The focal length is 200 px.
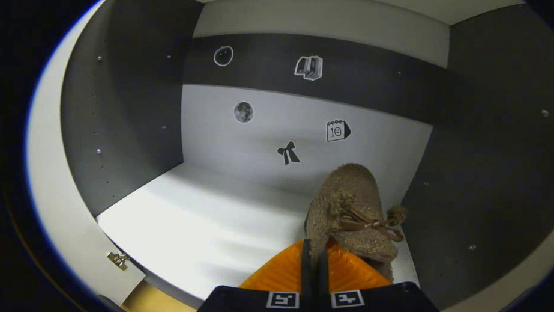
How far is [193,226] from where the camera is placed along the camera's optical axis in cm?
25.8

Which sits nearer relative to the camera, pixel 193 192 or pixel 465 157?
pixel 465 157

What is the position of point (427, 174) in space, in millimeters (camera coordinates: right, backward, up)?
(238, -239, -36)

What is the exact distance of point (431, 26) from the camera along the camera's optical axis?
0.175 metres

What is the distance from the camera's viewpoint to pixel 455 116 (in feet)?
0.578

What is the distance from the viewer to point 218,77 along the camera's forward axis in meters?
0.333

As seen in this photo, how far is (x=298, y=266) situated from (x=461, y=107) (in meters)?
0.284

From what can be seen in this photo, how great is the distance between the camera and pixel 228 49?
0.307m

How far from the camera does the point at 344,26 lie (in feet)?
0.770

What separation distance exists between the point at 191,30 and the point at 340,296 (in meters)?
0.494

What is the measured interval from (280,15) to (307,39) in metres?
0.081

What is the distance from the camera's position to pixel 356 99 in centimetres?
27.8

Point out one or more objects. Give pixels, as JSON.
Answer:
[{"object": "thin brown lace bow", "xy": [353, 214]}]

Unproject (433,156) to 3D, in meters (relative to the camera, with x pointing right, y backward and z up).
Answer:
(0.243, -0.229, -0.002)

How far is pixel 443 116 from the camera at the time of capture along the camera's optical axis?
20.9cm

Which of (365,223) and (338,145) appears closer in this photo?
(365,223)

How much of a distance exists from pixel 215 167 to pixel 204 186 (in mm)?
64
